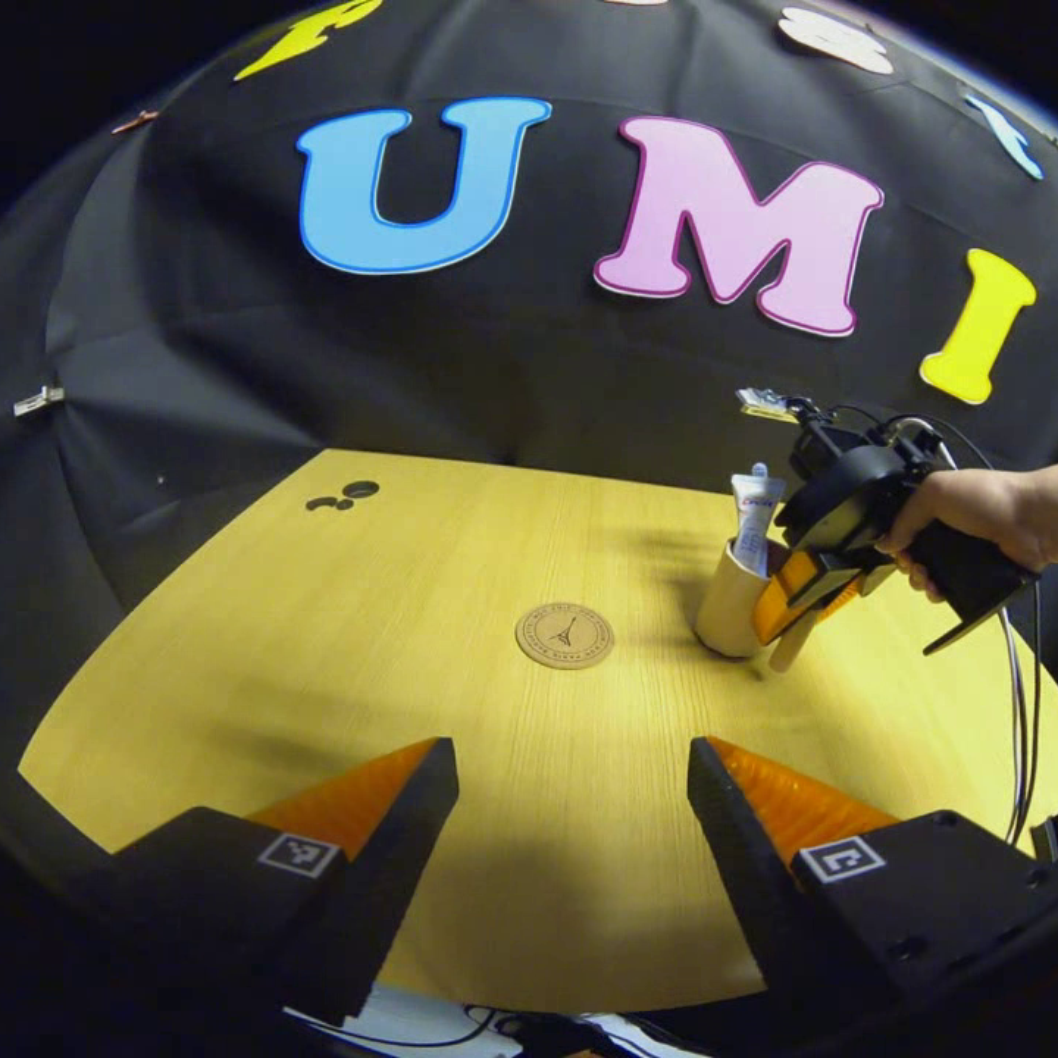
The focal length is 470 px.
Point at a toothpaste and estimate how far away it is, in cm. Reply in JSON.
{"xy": [754, 517], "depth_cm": 37.5}
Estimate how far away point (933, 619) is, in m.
0.475
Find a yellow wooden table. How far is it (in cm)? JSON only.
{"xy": [300, 660], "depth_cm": 33.6}
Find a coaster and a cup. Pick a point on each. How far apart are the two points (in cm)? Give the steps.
Coaster: pixel (565, 638), depth ≈ 41.5 cm
Cup: pixel (729, 606), depth ≈ 38.5 cm
Gap in the image plane ≈ 14.6 cm
Depth gap = 41.5 − 38.5 = 3.0 cm
Total distance = √(gap in the image plane² + depth gap²) = √(14.6² + 3.0²) = 14.9 cm
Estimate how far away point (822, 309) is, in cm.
49.5
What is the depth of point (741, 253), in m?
0.458
